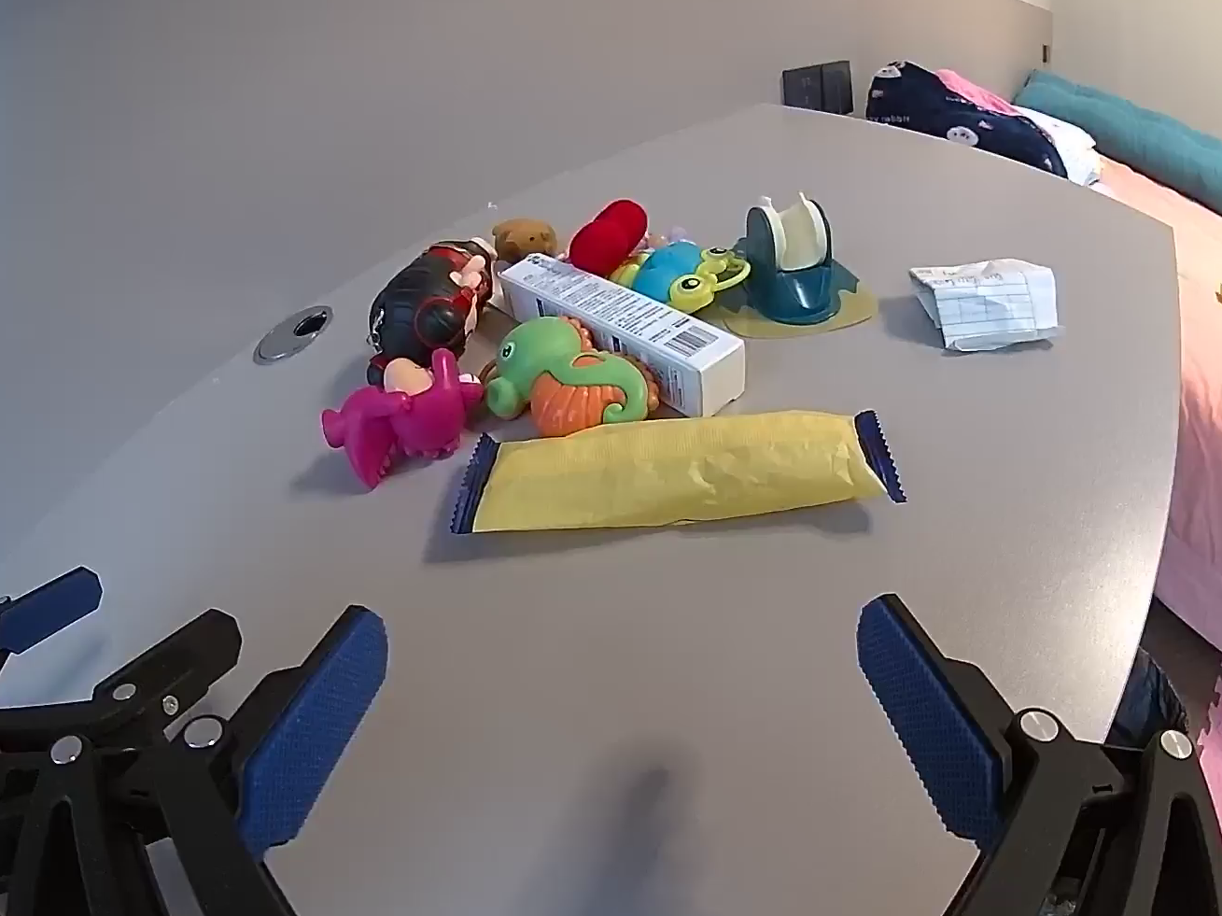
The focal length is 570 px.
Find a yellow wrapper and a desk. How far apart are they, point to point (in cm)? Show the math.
Yellow wrapper: pixel (675, 469), depth ≈ 18.4 cm
Desk: pixel (946, 526), depth ≈ 17.2 cm
Gap in the image plane ≈ 9.6 cm
Depth gap = 18.4 - 17.2 = 1.2 cm
Straight-line distance = √(gap in the image plane² + depth gap²) = √(9.6² + 1.2²) = 9.7 cm
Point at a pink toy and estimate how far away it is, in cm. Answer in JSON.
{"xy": [402, 417], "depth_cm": 21.3}
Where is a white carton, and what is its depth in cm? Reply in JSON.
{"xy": [626, 325], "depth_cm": 23.1}
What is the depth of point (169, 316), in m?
0.295
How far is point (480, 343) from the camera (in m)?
0.288
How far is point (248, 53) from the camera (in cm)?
24.8
